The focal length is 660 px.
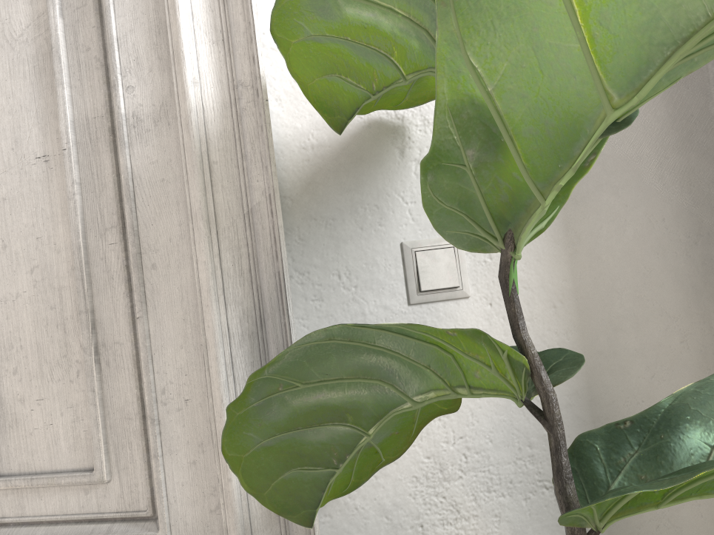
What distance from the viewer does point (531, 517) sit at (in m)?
0.83

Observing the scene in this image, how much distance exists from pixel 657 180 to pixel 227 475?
68 cm

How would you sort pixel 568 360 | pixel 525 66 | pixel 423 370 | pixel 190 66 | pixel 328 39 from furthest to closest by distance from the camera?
1. pixel 190 66
2. pixel 328 39
3. pixel 423 370
4. pixel 568 360
5. pixel 525 66

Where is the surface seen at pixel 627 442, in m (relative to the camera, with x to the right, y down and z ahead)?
(0.19, 0.12, 0.46)

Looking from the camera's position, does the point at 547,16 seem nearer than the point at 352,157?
Yes

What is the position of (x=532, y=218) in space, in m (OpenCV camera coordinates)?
(0.12, -0.03, 0.44)

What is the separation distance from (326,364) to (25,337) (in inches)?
20.4

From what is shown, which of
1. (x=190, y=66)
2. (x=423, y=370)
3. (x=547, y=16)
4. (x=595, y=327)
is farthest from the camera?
(x=595, y=327)

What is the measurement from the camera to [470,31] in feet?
1.29

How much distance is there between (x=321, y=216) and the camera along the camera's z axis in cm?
82

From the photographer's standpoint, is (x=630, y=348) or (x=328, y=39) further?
(x=630, y=348)

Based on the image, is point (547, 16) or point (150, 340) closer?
point (547, 16)

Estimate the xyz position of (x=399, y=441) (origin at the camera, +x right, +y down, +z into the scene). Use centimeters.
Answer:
(5, 20, 74)

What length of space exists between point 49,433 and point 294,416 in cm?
43

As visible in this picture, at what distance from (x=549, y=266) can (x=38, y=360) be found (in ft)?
2.28

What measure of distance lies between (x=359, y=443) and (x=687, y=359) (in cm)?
51

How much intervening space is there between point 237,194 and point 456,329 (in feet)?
1.34

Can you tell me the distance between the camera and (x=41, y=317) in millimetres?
888

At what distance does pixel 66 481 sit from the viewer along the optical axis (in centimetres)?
86

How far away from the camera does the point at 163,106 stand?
0.82 metres

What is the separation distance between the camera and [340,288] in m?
0.82

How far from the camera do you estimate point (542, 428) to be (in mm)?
840

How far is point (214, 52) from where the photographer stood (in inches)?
31.9
